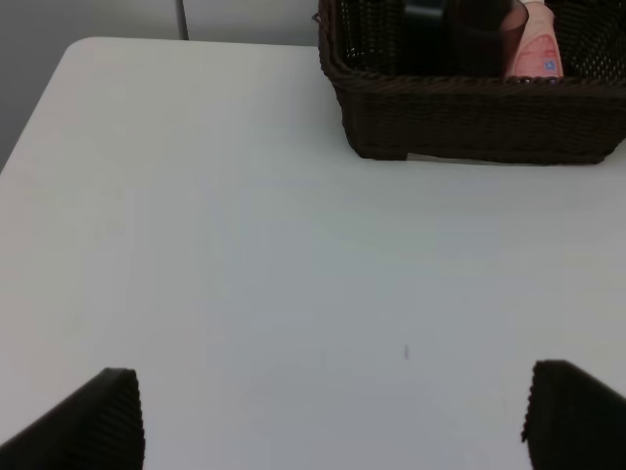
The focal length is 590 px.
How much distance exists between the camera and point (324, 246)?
0.476 meters

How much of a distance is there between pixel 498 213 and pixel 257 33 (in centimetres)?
34.4

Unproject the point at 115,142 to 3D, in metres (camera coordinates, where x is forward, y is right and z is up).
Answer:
(0.545, -0.184, 0.088)

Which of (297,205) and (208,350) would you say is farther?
(297,205)

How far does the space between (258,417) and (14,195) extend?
28.7cm

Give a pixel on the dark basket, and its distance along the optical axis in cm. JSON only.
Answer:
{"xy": [469, 117], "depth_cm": 48.6}

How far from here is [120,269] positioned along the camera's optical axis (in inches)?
17.91

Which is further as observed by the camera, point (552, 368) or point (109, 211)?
point (109, 211)

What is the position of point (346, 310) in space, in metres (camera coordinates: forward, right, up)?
(0.438, 0.021, -0.053)

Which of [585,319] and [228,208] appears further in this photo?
[228,208]

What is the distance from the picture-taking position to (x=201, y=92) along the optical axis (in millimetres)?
594

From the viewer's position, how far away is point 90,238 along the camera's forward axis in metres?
0.473

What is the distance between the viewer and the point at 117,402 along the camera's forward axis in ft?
0.354

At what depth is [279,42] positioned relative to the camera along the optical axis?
67.5 cm

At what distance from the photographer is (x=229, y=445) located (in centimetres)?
37.3

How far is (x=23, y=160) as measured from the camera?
1.726ft

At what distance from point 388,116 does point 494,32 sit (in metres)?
0.128

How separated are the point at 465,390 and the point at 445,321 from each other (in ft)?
0.175
